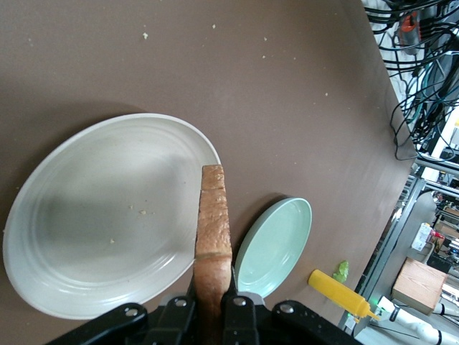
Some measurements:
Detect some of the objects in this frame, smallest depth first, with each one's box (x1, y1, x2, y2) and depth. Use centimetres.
white oval plate: [3, 114, 219, 319], 24.0 cm
light green plate: [235, 198, 312, 298], 50.6 cm
yellow squeeze bottle: [308, 270, 379, 320], 70.6 cm

